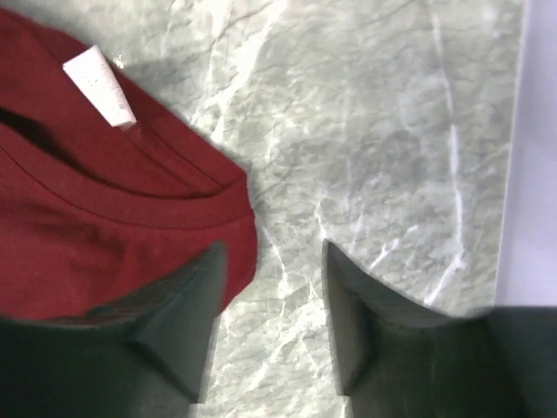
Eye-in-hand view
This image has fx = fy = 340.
Estimate where the white neck label is relative to the camera in 3D, returning x, y, z in inches with axes x forward, y right, z up.
(5.9, -3.5, 2.4)
